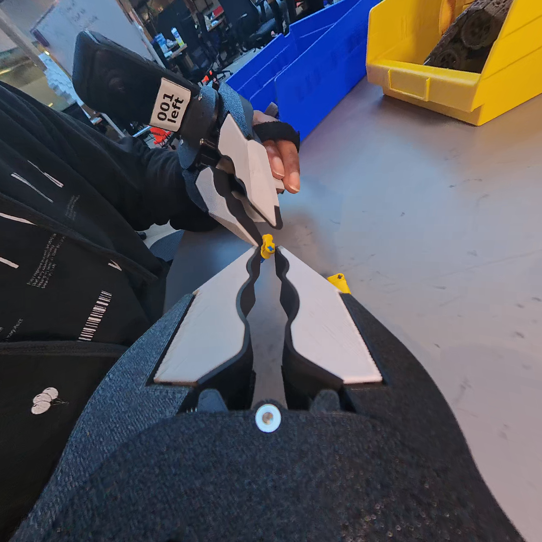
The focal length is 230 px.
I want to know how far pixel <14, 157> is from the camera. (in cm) It's roughly 22 centimeters from the lens.
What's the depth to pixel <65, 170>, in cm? The camera is 27 centimeters from pixel <65, 170>.
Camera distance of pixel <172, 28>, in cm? Estimated at 351 centimeters.
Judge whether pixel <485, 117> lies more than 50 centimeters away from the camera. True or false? False
